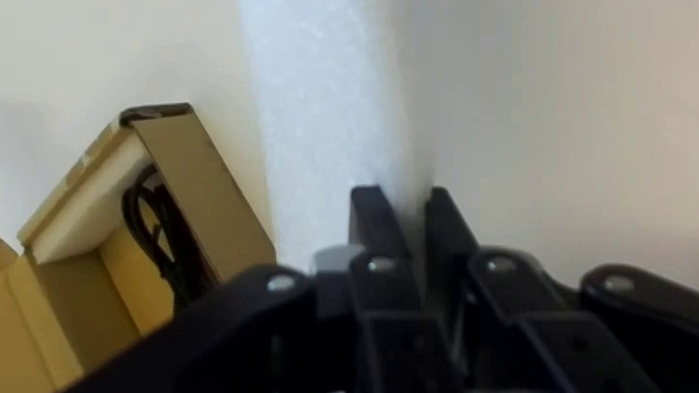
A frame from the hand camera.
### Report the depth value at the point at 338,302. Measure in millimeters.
Looking through the camera, the point at 338,302 is about 126mm away.

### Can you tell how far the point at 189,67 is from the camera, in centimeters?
The point at 189,67 lies at roughly 35.0cm from the camera.

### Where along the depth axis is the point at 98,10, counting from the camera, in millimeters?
Relative to the camera, the point at 98,10 sits at a depth of 381mm.

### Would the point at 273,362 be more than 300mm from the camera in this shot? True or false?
False

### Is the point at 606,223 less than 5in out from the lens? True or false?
False

